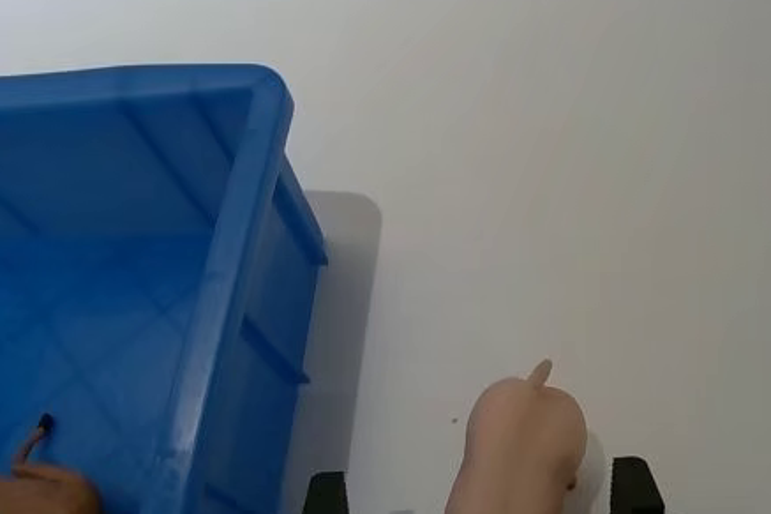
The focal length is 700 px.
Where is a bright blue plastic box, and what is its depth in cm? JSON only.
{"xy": [112, 249], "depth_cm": 26.9}
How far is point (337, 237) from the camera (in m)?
0.266
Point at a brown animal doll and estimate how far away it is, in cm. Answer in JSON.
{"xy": [526, 431], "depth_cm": 16.8}
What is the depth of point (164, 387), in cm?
23.9
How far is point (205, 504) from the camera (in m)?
0.162
